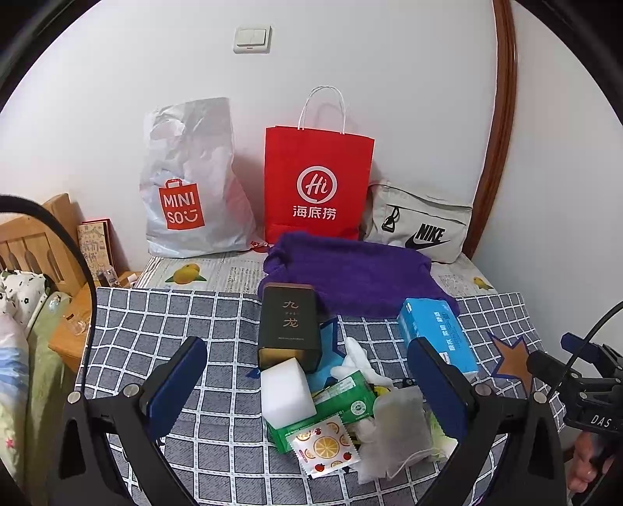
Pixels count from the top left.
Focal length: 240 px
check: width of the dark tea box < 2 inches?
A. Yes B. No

B.

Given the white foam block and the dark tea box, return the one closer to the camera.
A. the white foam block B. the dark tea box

A.

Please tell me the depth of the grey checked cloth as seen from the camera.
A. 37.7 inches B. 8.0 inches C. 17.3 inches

B.

